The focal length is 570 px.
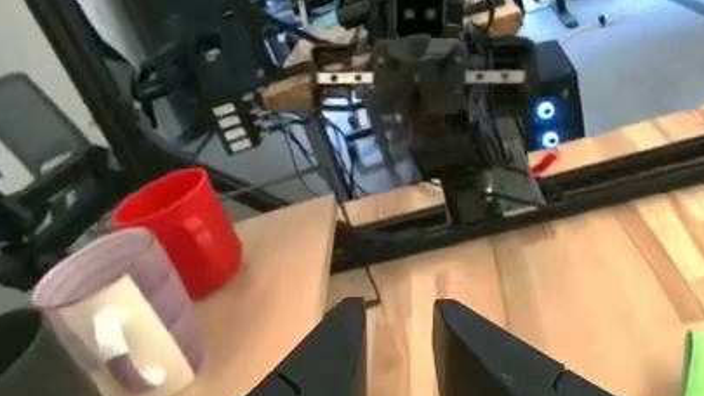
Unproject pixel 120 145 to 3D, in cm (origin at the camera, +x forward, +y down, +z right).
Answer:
(65.5, -6.0, -26.6)

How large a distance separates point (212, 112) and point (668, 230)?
62.45 inches

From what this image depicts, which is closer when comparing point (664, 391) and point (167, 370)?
point (167, 370)

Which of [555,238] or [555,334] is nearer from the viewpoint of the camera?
[555,334]

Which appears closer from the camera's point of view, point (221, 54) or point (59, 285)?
point (59, 285)

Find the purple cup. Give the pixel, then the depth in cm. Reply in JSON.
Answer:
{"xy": [119, 323], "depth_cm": 33.2}

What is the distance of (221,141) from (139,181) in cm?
130.4

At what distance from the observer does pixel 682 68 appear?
3.004 m

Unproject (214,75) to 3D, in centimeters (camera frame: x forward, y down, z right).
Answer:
(198.5, -42.2, -47.5)

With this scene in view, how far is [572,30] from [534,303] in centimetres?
411.2

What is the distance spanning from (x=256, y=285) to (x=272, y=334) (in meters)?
0.076

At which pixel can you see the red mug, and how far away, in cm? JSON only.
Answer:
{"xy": [181, 228], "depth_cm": 45.0}

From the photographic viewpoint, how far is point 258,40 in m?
2.044

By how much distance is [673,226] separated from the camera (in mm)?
582

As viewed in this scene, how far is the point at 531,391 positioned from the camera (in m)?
0.069

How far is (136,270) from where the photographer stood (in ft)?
1.136

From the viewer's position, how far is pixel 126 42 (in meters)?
4.276

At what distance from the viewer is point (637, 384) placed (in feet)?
1.424

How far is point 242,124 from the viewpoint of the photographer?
1.924 m
